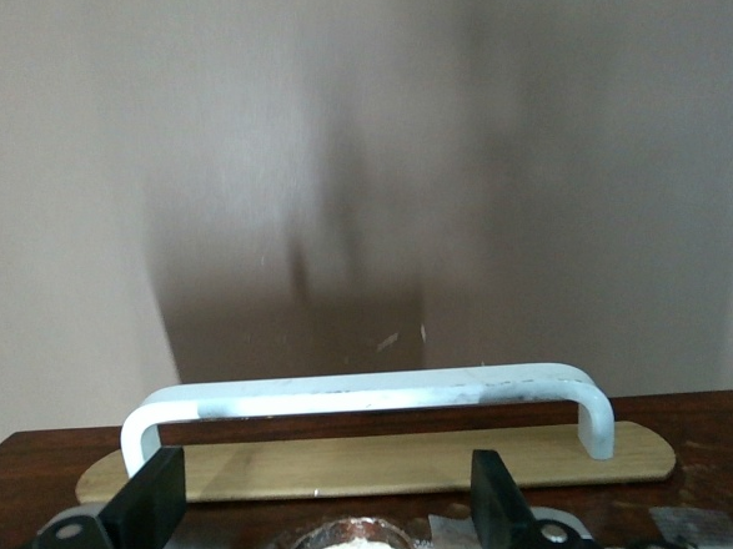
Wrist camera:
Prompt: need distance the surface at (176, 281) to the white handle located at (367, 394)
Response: I get 194 millimetres.

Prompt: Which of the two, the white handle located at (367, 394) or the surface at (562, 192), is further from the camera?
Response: The surface at (562, 192) is the farther one.

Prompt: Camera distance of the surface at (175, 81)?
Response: Roughly 264 millimetres.

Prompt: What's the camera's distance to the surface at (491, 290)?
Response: Roughly 300 millimetres.

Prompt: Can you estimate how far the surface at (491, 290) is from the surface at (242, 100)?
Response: 183 millimetres or so.

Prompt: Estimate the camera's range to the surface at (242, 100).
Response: Looks like 266 millimetres.

